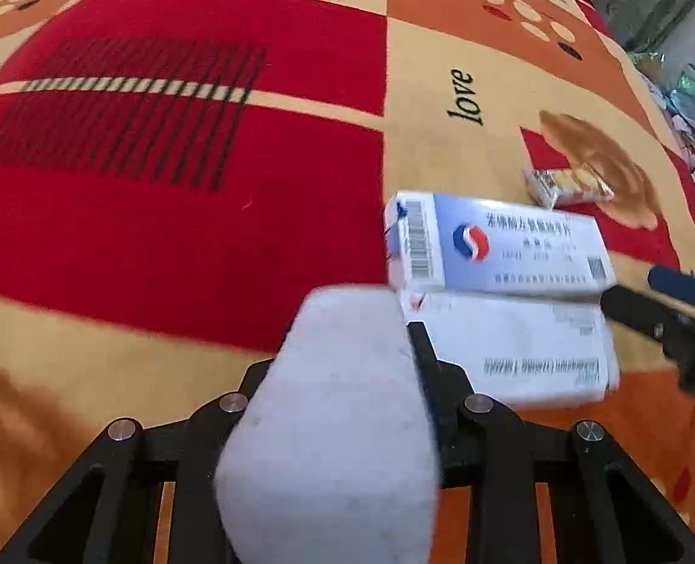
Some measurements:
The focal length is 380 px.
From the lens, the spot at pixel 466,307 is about 0.141 m away.
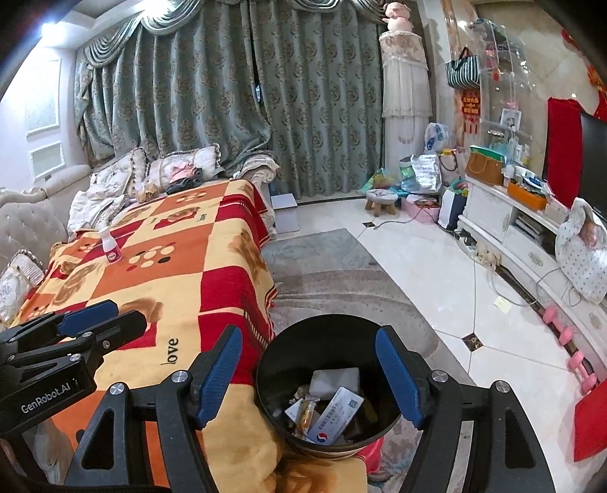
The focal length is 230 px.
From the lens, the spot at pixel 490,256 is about 1.141 m away.
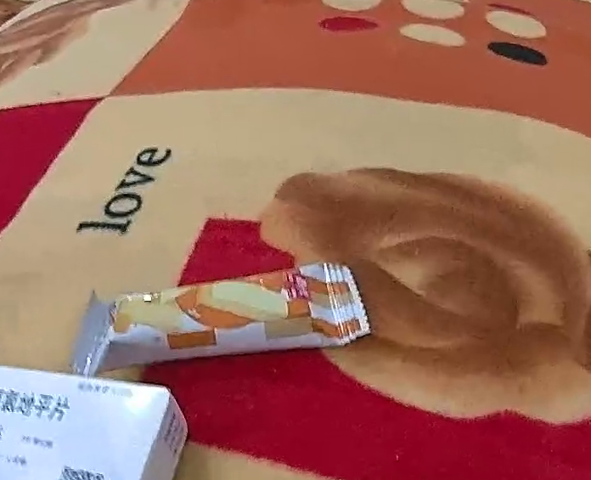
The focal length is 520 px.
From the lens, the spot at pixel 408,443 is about 0.130 m away.
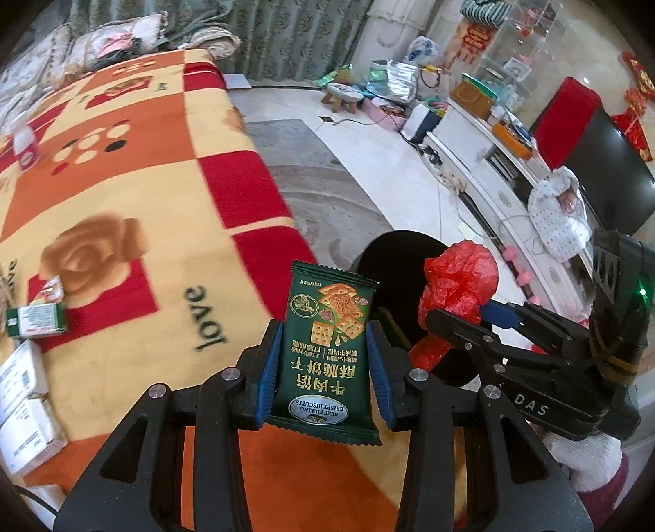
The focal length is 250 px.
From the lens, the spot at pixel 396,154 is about 1.413 m away.
